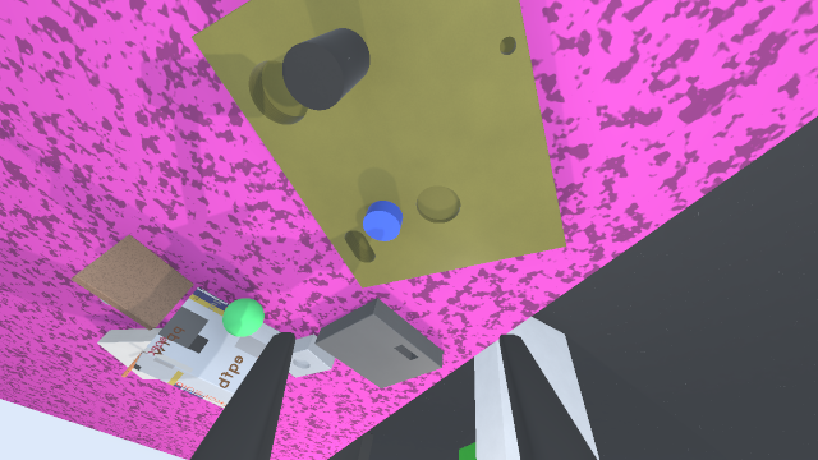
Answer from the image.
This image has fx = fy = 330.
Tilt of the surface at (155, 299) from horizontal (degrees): 90 degrees
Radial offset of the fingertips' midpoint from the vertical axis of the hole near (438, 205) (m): 0.023 m
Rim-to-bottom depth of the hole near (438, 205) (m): 0.005 m
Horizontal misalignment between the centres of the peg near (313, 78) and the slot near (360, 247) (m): 0.137 m
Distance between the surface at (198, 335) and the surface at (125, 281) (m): 0.082 m
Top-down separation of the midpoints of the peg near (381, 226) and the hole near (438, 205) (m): 0.041 m
